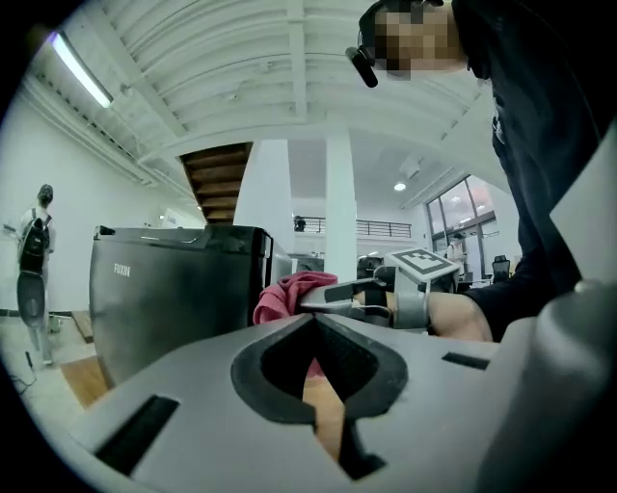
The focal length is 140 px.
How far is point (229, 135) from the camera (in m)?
1.398
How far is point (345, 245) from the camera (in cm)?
101.7
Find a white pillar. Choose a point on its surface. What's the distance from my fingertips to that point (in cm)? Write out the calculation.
Where the fingertips would meet: pixel (321, 309), depth ≈ 11.0 cm
White pillar: pixel (341, 246), depth ≈ 101.5 cm
Ahead = object depth - fingertip depth = 101.5 - 11.0 = 90.5 cm
Right of the fingertips ≈ 20.8 cm
Down from the fingertips ≈ -2.4 cm
Straight-line distance = √(ahead² + right² + down²) = √(90.5² + 20.8² + (-2.4)²) = 92.9 cm
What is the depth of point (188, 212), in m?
3.291
